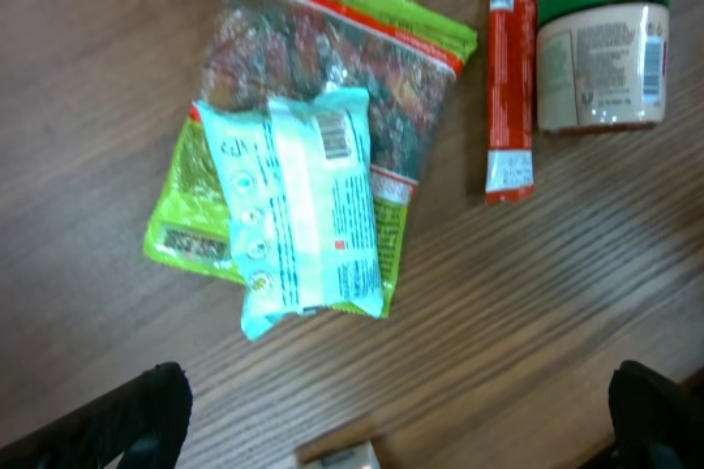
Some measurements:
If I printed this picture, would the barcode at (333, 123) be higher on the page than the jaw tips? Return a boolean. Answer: True.
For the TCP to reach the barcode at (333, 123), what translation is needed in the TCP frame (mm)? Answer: Shift 34 mm left, 31 mm up and 140 mm forward.
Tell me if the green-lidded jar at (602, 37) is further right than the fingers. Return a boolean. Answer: true
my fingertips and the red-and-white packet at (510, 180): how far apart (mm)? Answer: 191 mm.
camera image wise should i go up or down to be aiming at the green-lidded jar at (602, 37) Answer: The gripper should go up.
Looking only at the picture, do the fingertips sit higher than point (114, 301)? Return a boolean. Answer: False.
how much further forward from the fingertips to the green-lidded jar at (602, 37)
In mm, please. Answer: Estimated 162 mm.
